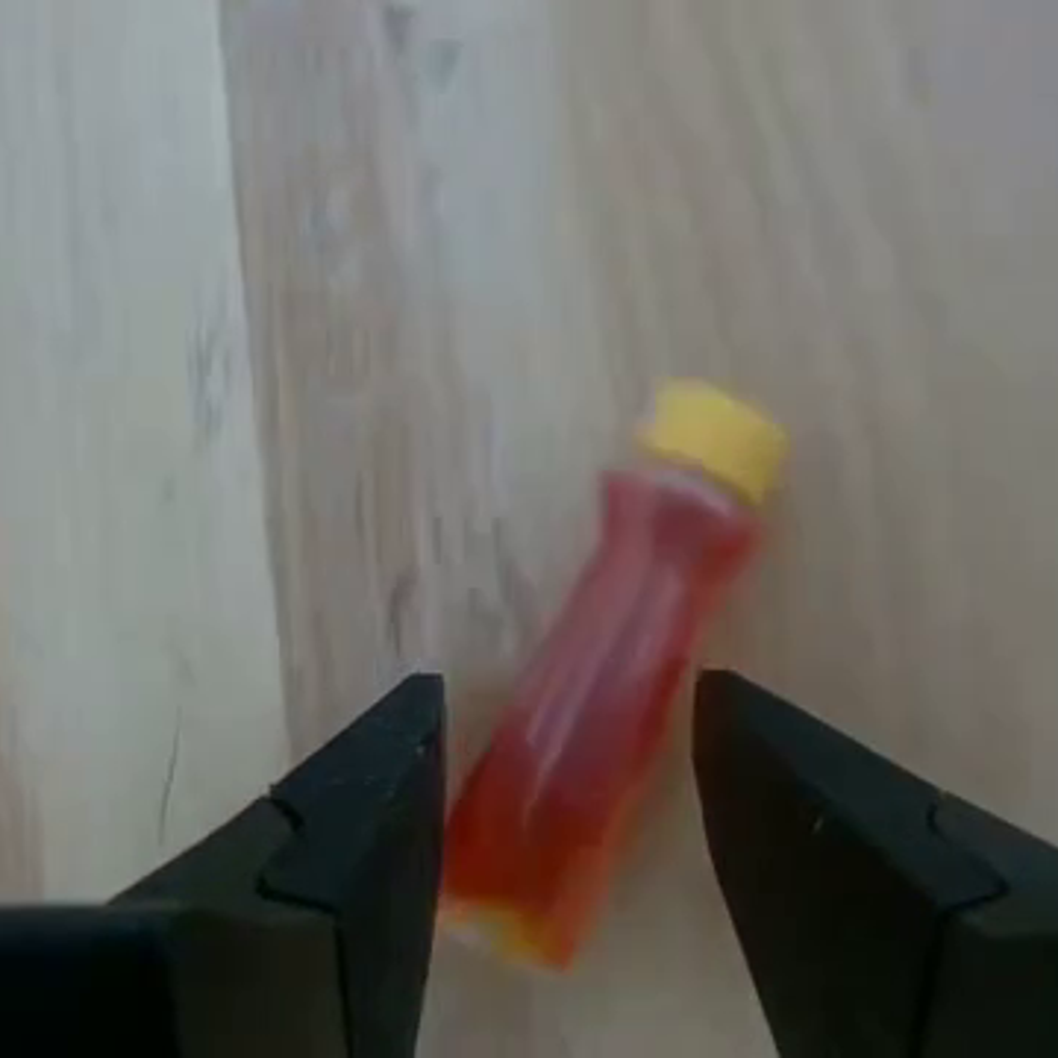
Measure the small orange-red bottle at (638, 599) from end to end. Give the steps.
True size ≈ 7.0 cm
Edge pixels: (490, 937), (730, 393)
Apparent size = √((730 − 490)² + (937 − 393)²) = 595 px
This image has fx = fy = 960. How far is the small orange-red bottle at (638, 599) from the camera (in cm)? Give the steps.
Depth = focal length × true size ÷ apparent size = 960 × 7.0 ÷ 595 = 11.3 cm
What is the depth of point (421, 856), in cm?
8.6
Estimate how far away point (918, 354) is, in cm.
12.2
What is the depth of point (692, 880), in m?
0.116
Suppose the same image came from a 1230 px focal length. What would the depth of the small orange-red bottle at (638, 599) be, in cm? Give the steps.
Depth = focal length × true size ÷ apparent size = 1230 × 7.0 ÷ 595 = 14.5 cm
